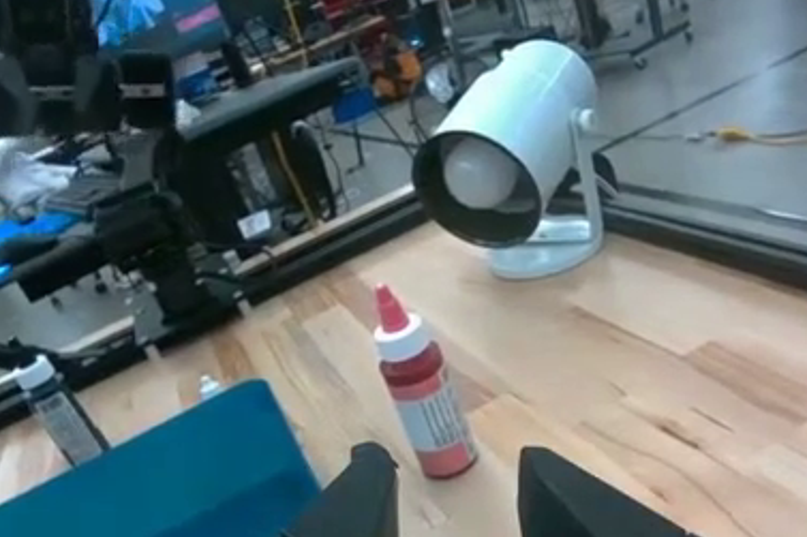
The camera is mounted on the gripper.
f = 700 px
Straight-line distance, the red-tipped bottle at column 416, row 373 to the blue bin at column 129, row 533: 22.5cm.
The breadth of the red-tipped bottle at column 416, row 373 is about 3.3cm.
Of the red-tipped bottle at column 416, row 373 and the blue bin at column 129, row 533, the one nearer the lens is the red-tipped bottle.
